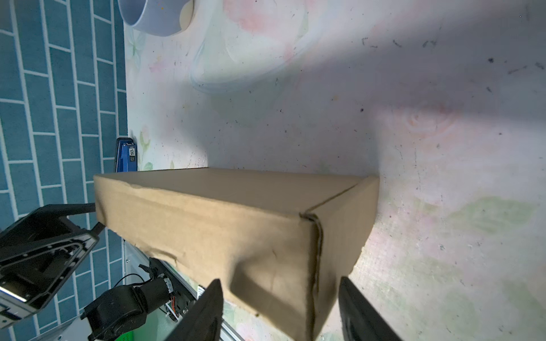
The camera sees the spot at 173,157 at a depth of 0.430m.
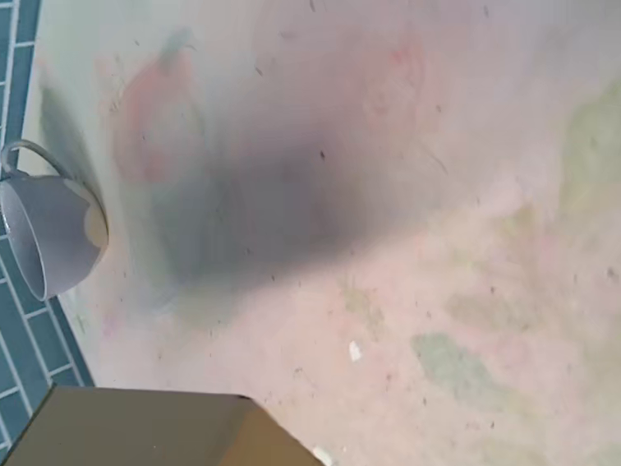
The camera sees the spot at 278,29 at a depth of 0.301m.
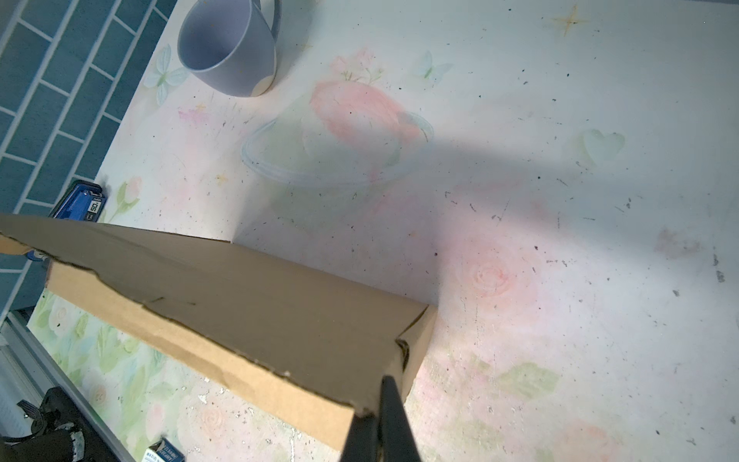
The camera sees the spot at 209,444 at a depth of 0.321m.
